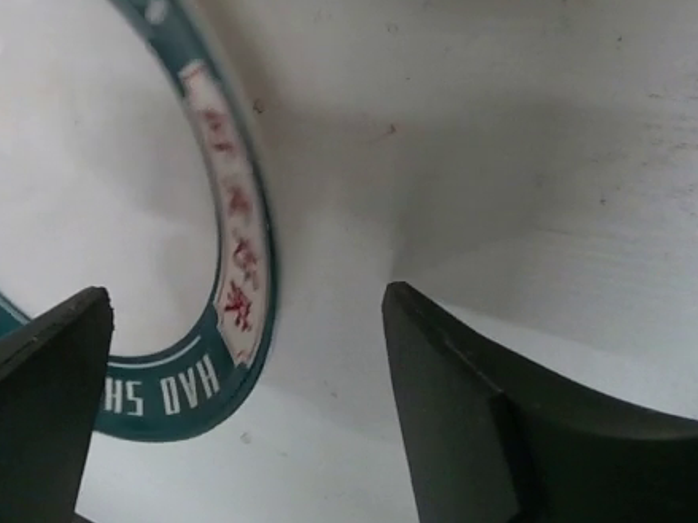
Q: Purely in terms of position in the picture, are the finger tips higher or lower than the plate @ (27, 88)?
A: lower
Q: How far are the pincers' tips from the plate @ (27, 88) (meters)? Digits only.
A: 0.085
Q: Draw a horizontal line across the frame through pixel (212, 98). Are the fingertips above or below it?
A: below
